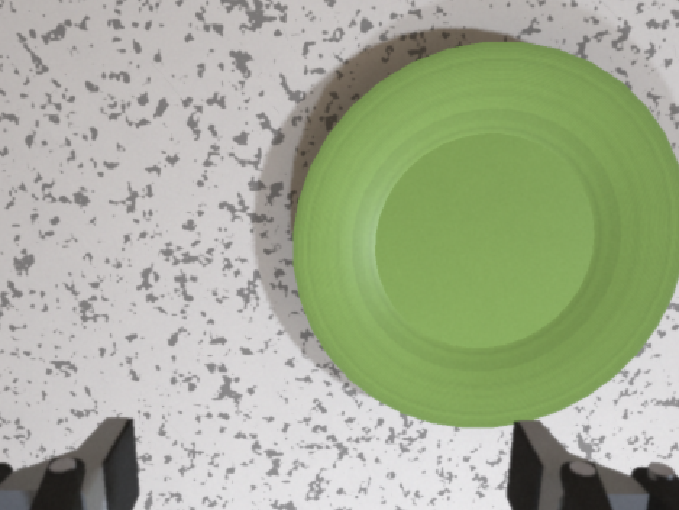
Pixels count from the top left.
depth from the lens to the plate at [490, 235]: 40.3 centimetres
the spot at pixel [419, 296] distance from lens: 41.1 centimetres
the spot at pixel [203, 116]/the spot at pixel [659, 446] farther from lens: the spot at pixel [659, 446]
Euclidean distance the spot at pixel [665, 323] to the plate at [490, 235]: 13.5 centimetres
